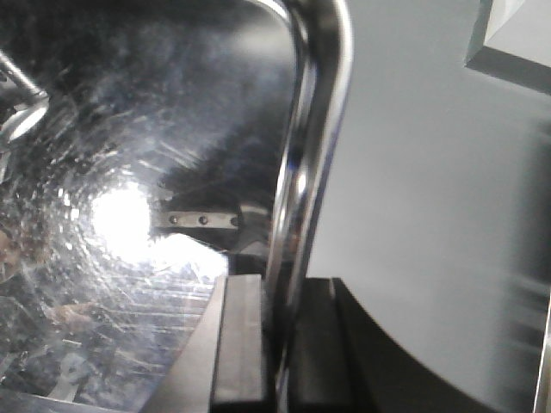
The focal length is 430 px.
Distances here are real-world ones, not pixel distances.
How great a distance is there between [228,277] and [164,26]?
0.388 feet

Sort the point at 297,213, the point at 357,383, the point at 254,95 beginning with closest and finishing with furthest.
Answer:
the point at 357,383 < the point at 297,213 < the point at 254,95

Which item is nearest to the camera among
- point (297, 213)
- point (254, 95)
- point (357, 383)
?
point (357, 383)

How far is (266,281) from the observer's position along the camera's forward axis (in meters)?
0.12

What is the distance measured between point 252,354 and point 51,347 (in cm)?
16.2

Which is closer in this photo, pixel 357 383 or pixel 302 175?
pixel 357 383

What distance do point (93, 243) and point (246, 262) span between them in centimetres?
6.8

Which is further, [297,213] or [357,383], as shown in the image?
[297,213]

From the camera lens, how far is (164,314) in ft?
0.66

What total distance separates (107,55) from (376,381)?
0.547 feet

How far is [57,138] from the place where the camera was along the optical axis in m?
0.19

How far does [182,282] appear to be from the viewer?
0.652 feet

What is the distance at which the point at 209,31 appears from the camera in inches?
6.92

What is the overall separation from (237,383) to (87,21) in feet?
0.53

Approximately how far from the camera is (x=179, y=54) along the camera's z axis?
0.18 meters

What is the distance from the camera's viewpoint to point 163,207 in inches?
7.42

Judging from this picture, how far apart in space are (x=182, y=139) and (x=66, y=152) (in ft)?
0.17

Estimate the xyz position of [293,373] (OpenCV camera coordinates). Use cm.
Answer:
(0.4, 3.4, 8.1)

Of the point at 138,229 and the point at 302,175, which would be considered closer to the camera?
the point at 302,175

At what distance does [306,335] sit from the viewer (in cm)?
8.9

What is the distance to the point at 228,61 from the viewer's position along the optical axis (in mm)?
176

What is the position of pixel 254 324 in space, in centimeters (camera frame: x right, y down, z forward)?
(-0.4, 2.8, 9.2)

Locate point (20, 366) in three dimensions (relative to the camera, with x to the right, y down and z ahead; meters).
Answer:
(-0.119, 0.082, 0.201)
